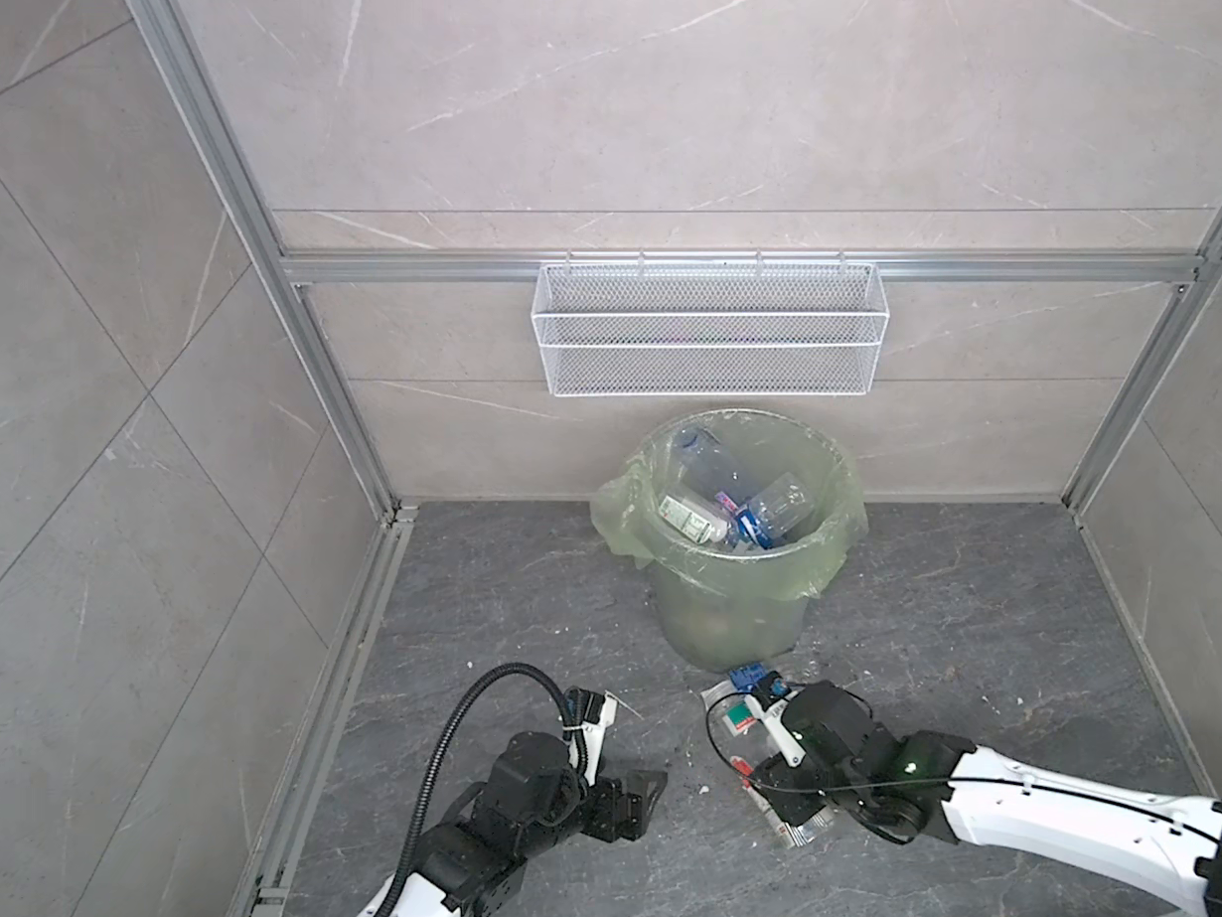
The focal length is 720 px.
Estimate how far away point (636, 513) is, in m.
0.836
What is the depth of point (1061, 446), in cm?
119.7
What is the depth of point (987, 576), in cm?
113.7
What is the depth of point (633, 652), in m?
1.043
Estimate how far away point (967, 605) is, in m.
1.099
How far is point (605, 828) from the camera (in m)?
0.725
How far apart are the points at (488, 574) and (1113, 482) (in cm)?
103.0
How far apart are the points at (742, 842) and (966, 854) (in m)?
0.267
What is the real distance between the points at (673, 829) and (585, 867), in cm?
11.2
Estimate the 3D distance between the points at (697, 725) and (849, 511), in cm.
35.6
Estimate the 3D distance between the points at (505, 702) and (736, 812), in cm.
34.6
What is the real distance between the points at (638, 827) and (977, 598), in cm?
65.1
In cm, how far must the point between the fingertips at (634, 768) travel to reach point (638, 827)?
10.2
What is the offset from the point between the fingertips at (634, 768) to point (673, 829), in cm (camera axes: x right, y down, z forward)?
4.2, 8.9, 5.5
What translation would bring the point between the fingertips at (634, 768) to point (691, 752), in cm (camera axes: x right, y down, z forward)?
6.4, 1.3, 12.0
